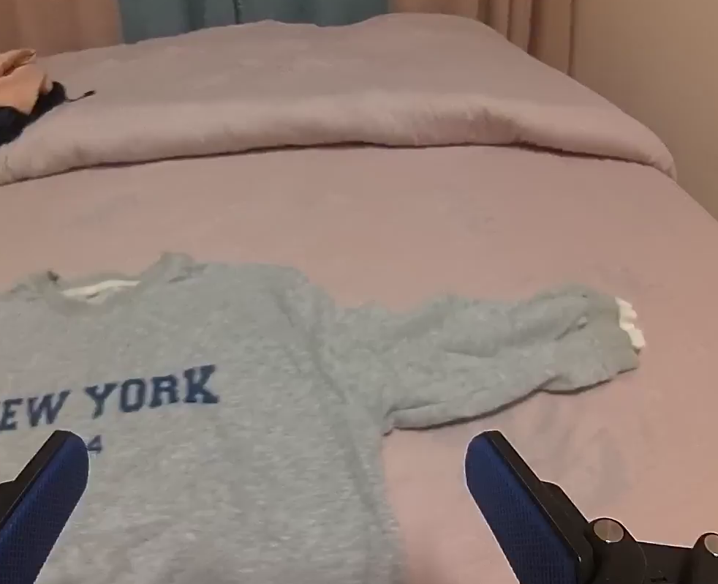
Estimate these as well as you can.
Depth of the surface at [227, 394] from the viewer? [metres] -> 0.294 m
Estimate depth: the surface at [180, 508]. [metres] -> 0.225 m
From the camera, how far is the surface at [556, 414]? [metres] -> 0.296 m
